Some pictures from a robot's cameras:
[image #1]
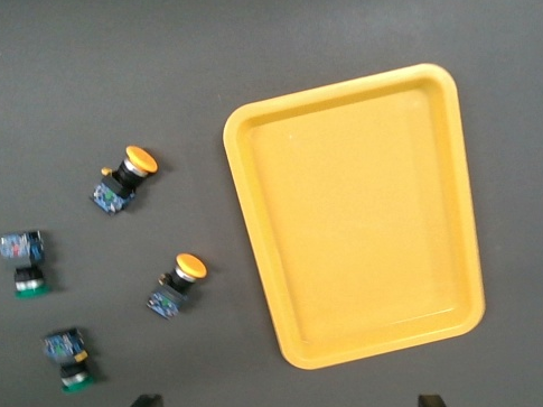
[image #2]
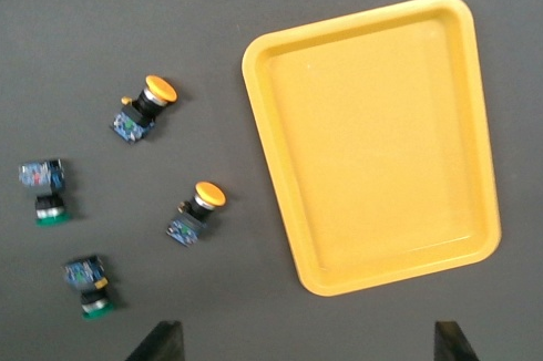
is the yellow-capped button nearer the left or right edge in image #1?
left
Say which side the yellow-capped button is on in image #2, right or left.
left
